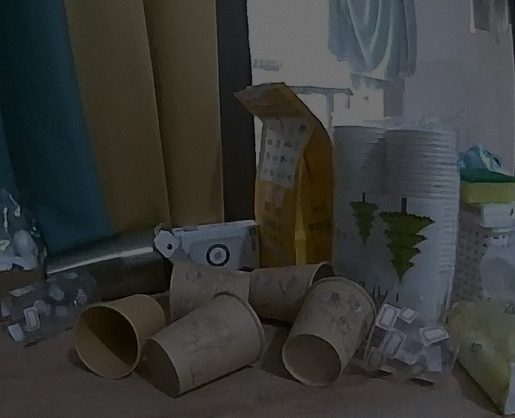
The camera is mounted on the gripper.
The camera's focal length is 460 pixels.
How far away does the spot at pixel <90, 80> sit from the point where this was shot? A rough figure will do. That's 53 centimeters.
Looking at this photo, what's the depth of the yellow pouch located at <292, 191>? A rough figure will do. It's about 52 centimeters away.
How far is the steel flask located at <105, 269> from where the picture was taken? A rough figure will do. Close to 55 centimeters.
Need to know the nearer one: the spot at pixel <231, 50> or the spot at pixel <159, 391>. That would be the spot at pixel <159, 391>.
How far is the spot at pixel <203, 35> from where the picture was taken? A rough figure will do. I'd say 58 centimeters.
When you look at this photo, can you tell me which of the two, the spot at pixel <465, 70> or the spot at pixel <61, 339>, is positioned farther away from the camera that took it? The spot at pixel <465, 70> lies farther out.
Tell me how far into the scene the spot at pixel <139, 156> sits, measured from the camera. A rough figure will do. Maybe 59 centimeters.
